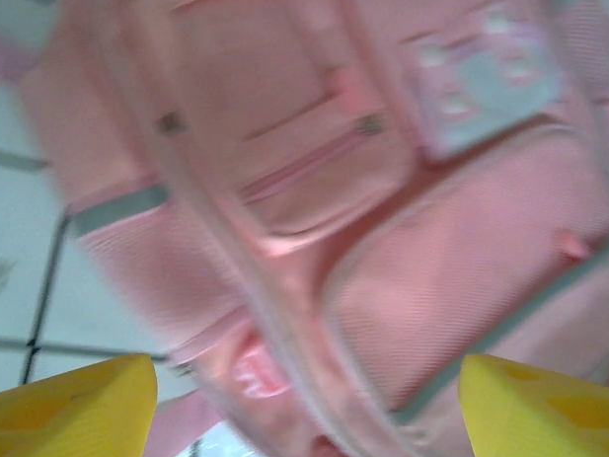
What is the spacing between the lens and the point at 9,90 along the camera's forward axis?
218 millimetres

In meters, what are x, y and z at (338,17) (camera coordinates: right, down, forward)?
(0.020, -0.126, 0.232)

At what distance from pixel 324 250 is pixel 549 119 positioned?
19.3cm

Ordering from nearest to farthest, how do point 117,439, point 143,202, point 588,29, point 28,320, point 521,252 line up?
point 117,439, point 143,202, point 28,320, point 521,252, point 588,29

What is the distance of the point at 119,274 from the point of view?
18.1 cm

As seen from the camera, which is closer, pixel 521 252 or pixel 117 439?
pixel 117 439

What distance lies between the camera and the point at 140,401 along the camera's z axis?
8.4 cm

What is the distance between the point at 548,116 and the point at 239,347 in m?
0.255

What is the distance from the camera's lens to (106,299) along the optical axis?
22.8cm

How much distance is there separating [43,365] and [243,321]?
119mm

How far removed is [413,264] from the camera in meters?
0.218

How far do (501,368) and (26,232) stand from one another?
0.242m

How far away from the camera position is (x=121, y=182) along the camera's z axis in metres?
0.184

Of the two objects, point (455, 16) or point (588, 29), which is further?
point (588, 29)

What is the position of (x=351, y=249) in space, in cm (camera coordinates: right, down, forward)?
(2.5, 1.1, 20.7)

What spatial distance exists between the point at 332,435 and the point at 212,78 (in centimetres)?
20.0

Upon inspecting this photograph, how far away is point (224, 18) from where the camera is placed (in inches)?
8.28

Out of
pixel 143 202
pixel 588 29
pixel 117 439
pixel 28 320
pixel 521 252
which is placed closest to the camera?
pixel 117 439

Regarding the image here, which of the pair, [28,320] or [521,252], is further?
[521,252]

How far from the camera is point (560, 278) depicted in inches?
9.90

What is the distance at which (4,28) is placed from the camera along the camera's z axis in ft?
0.719

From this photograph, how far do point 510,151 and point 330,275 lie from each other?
0.496ft

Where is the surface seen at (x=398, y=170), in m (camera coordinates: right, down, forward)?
(0.054, -0.034, 0.227)
